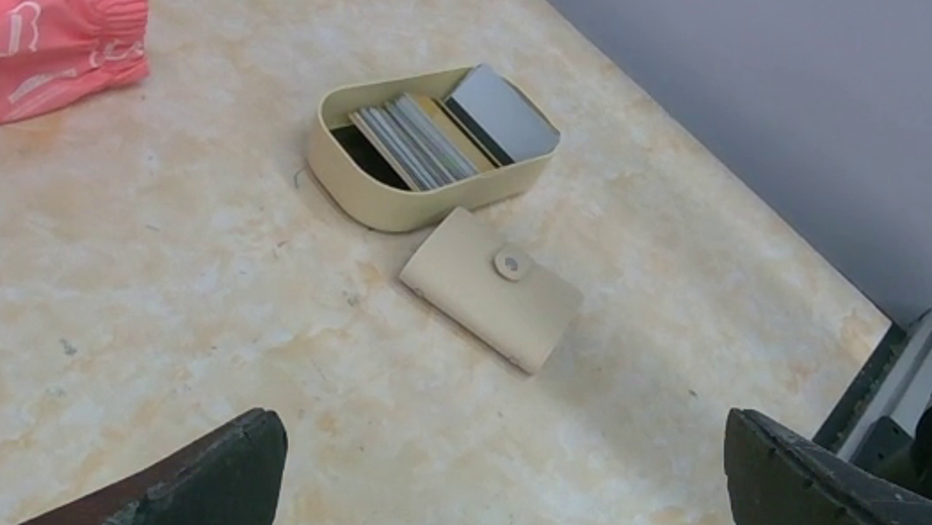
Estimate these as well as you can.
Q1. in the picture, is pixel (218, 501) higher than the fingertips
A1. no

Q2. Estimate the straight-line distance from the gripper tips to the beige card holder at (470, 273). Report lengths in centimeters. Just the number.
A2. 34

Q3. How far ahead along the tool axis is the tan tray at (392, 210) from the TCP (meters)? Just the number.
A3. 0.29

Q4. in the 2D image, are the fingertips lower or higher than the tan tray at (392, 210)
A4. lower

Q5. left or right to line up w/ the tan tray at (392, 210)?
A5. left

